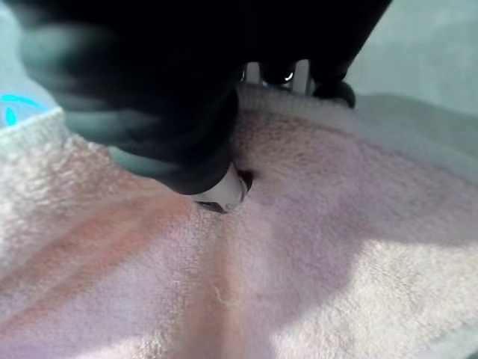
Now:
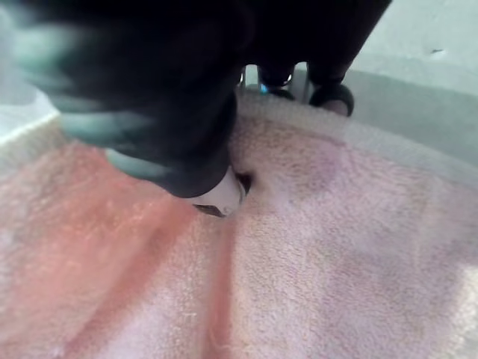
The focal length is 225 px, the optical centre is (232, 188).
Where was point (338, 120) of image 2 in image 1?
moved
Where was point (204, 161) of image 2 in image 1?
on the gripper
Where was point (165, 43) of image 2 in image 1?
on the gripper
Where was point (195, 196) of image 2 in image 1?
on the gripper
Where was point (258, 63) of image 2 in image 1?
on the gripper
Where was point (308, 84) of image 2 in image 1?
on the gripper
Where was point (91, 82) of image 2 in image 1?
on the gripper
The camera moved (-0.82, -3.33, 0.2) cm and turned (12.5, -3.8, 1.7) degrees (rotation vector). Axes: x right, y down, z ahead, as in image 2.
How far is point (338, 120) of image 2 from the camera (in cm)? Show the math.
Match in image 1: it moved, so can't triangulate
Depth by eye ≈ 10.8 cm
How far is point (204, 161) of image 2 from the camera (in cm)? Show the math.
Match in image 1: it moves with the camera, so can't triangulate
Depth by eye ≈ 7.5 cm
